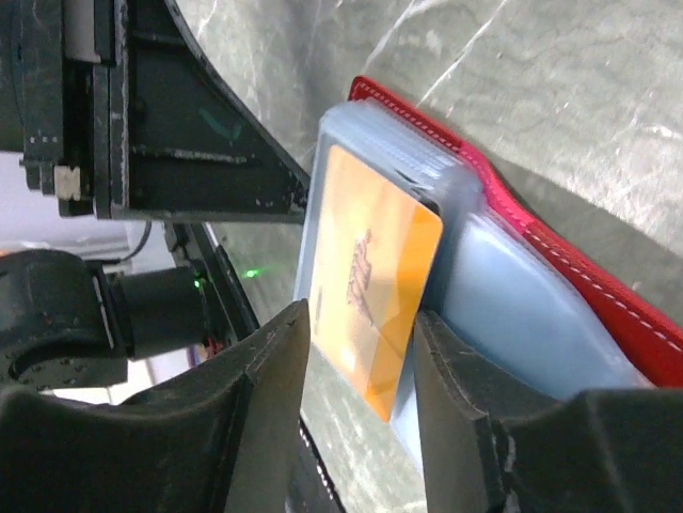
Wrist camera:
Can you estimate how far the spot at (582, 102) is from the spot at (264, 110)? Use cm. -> 18.4
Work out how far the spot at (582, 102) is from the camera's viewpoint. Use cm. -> 10.9
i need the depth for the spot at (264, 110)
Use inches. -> 10.1
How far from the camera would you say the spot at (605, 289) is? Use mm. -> 106
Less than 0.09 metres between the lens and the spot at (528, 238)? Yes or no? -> no
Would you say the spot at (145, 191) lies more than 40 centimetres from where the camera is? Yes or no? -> no
